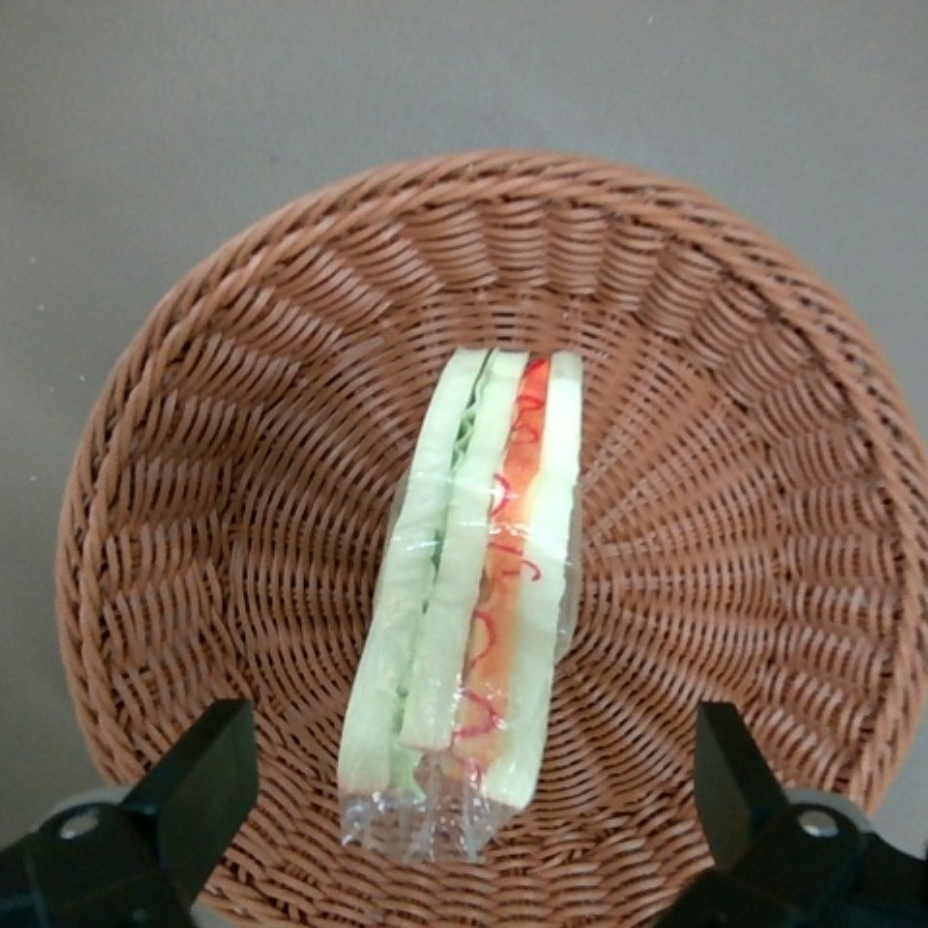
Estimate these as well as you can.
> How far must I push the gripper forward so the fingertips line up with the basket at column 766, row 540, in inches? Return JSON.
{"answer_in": 5.2}
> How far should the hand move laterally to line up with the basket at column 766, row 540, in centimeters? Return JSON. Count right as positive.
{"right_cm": 10.3}
